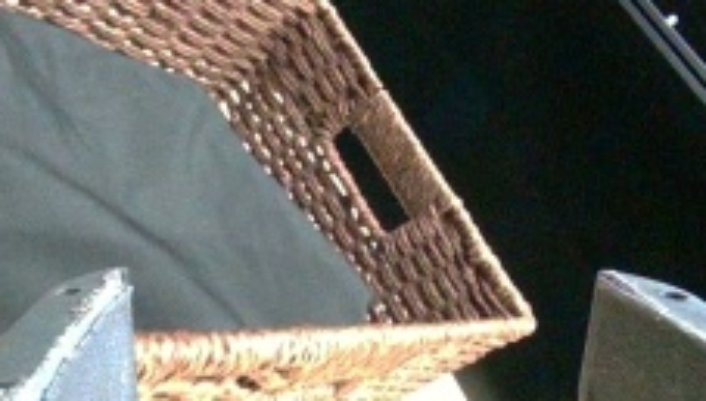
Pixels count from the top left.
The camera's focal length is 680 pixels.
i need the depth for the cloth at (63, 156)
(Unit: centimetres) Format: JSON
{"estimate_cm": 24.4}
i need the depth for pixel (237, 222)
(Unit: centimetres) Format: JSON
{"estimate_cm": 33.8}
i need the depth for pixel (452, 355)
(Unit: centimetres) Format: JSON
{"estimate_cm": 32.5}
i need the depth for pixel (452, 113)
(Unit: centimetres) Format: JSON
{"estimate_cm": 147.3}
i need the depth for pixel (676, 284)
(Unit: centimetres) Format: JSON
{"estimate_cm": 122.4}
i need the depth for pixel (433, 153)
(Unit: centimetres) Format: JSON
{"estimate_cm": 148.2}
